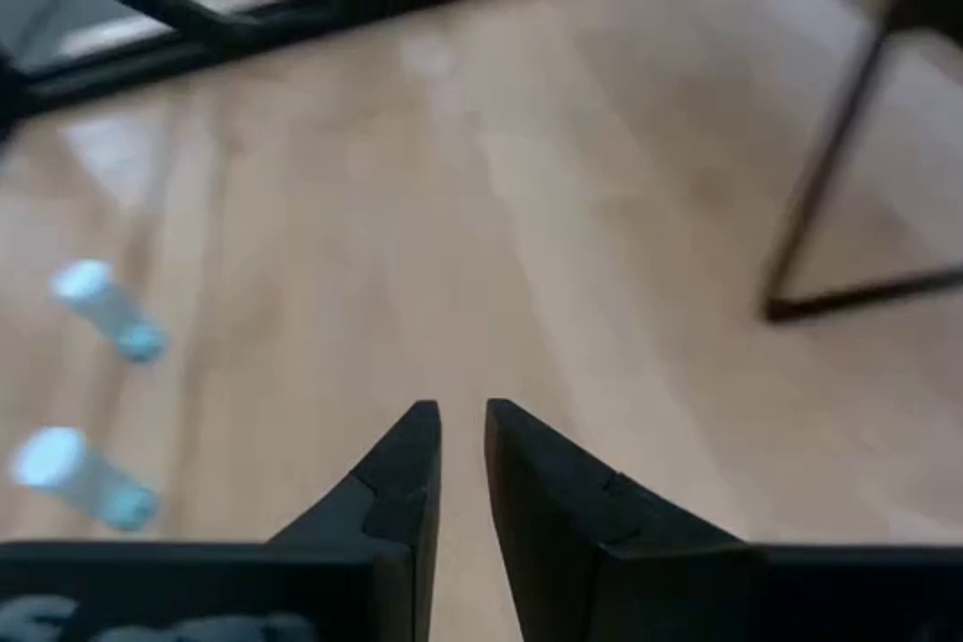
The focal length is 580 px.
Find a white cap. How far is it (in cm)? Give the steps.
Pixel: (49, 461)
Opposite edges: (13, 458), (85, 458)
Size in the image = 85 - 13 = 72 px
True size ≈ 3.0 cm
Distance = focal length · true size / size in the image = 580 · 3.0 / 72 = 24.2 cm
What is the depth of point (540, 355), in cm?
28.6
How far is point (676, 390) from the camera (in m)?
0.26
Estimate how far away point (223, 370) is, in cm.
32.2
